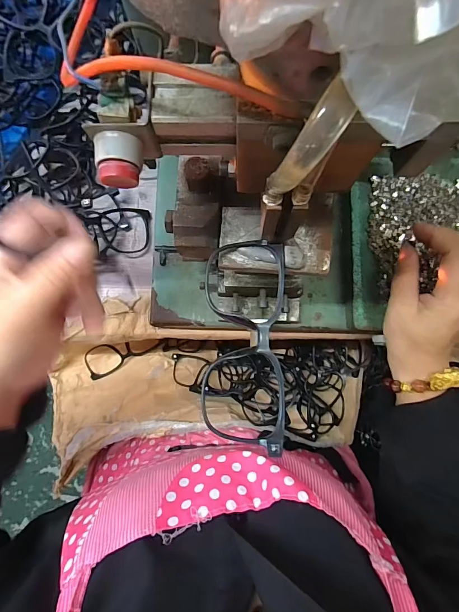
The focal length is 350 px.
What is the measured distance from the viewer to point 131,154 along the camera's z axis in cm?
16.2

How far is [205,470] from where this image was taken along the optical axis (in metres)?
0.283

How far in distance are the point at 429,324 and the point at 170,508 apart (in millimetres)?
251

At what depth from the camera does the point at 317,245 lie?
0.244m

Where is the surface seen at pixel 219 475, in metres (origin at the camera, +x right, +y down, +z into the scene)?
(-0.008, 0.133, 0.277)

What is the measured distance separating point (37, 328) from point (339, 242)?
302 mm

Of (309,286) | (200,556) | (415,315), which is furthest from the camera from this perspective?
(309,286)

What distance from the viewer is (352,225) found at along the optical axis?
1.186ft

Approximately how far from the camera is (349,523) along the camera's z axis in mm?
247

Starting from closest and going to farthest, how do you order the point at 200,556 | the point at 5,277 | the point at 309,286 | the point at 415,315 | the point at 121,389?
the point at 5,277, the point at 200,556, the point at 415,315, the point at 309,286, the point at 121,389

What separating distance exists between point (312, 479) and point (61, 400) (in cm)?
46.1

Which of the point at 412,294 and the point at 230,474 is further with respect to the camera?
the point at 412,294

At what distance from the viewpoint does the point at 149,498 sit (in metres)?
0.264

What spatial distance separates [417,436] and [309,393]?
191 mm

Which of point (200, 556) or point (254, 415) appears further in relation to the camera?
point (254, 415)

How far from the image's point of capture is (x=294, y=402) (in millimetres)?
515

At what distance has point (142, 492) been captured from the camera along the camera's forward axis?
10.64 inches

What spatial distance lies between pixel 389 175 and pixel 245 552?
1.203 ft

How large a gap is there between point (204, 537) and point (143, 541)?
4.2cm

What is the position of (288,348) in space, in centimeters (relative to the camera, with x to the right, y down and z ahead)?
(9.5, 6.9, 56.8)

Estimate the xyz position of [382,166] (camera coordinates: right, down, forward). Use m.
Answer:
(0.162, -0.147, 0.373)

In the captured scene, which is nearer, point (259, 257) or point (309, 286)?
point (259, 257)

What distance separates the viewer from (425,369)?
315mm
